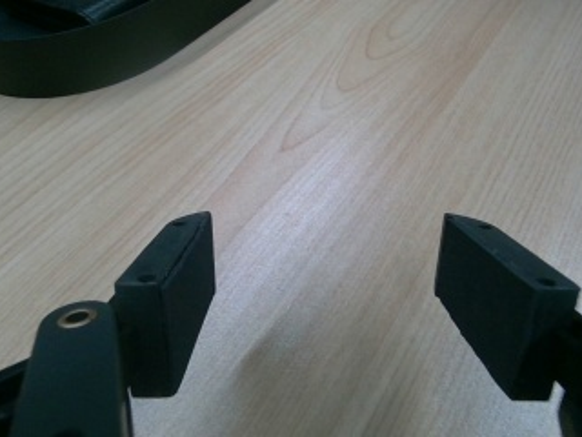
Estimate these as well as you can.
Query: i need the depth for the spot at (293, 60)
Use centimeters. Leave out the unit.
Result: 20.5
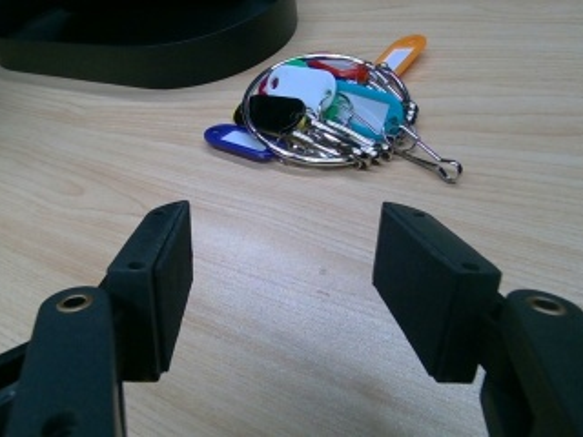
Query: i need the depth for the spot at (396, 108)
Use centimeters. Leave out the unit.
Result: 19.0
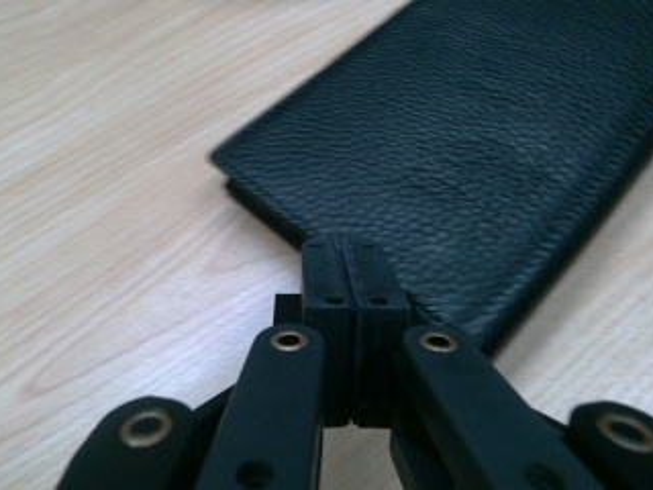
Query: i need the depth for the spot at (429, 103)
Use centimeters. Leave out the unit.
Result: 12.9
